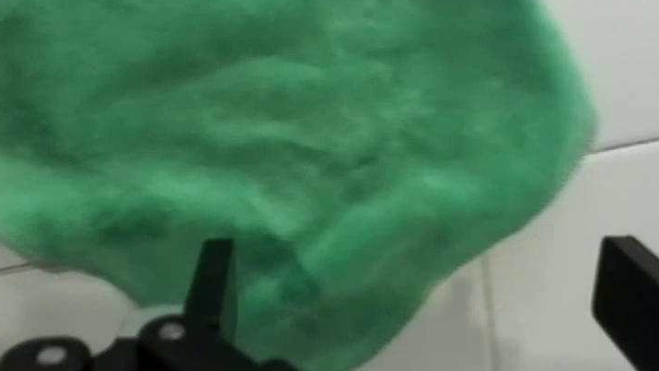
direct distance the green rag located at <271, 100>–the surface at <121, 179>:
6.0cm
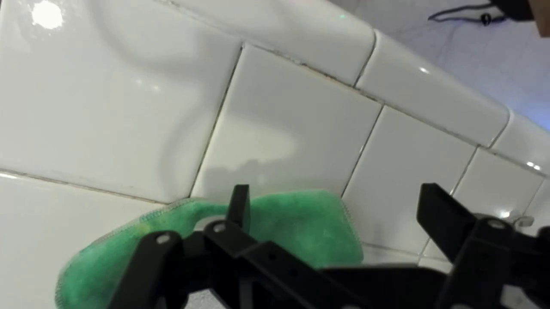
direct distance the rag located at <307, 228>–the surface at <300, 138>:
6.4cm
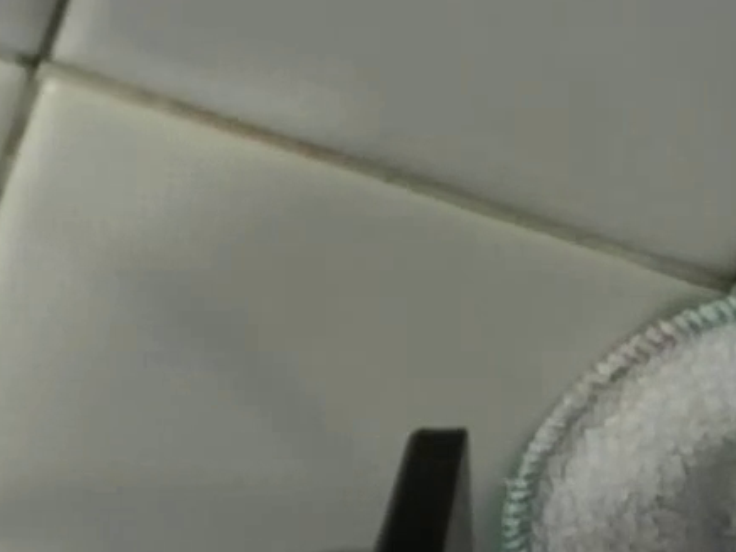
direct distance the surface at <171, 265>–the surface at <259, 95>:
2.5cm
